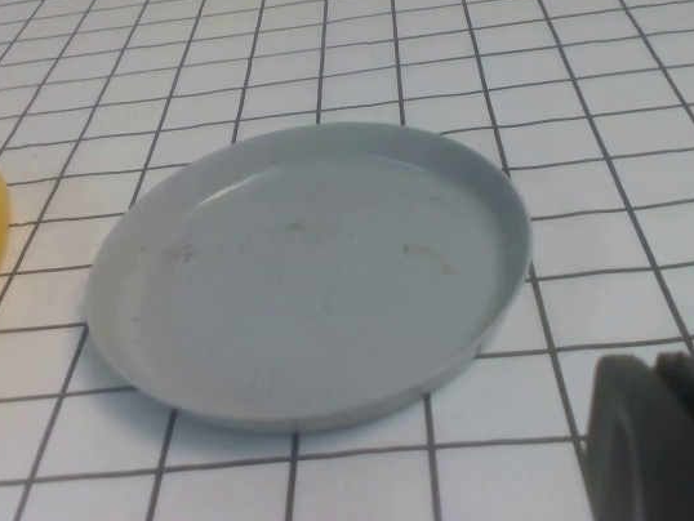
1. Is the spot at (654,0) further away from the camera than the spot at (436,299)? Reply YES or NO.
YES
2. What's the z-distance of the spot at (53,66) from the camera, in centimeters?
52.6
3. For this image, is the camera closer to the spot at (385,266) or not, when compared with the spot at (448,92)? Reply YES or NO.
YES
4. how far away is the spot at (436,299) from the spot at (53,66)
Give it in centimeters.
34.5
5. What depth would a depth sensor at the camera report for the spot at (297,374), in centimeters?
29.8
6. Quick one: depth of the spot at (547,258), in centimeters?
33.4
